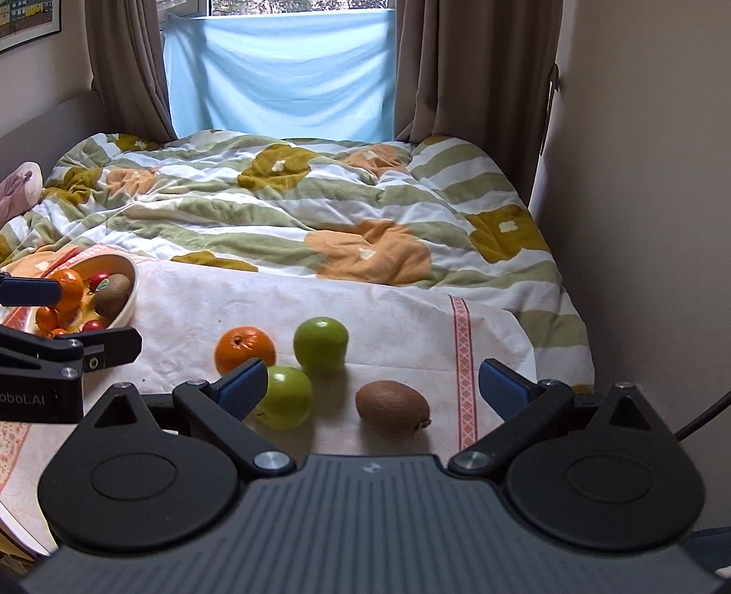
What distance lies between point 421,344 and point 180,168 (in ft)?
3.581

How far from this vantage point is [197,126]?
4.838 feet

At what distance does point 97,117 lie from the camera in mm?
1156

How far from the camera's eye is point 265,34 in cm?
118.2

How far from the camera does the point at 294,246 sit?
739 millimetres

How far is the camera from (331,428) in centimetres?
27.4

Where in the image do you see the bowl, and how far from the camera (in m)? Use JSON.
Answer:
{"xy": [130, 292], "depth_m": 0.348}

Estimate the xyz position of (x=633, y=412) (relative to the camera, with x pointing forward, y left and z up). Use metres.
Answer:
(0.065, -0.070, -0.035)

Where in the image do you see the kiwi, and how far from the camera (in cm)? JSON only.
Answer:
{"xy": [392, 409], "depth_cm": 25.2}

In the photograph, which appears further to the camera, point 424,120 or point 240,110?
point 240,110

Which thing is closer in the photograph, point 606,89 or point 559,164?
point 606,89

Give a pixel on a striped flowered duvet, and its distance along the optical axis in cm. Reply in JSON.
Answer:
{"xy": [292, 206], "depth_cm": 87.5}

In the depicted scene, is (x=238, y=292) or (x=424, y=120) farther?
(x=424, y=120)

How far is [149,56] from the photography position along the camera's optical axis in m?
1.084

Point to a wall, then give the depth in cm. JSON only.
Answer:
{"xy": [639, 183], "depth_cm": 61.5}

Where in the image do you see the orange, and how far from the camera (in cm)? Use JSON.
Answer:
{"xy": [245, 349], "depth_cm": 28.3}

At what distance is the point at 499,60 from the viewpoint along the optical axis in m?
1.004

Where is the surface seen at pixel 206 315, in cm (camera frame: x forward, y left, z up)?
(36.3, 19.0, -4.0)

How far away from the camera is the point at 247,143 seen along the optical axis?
111.6cm

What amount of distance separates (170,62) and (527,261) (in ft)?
5.872

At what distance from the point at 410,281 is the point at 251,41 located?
1357mm

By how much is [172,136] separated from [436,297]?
1644 mm
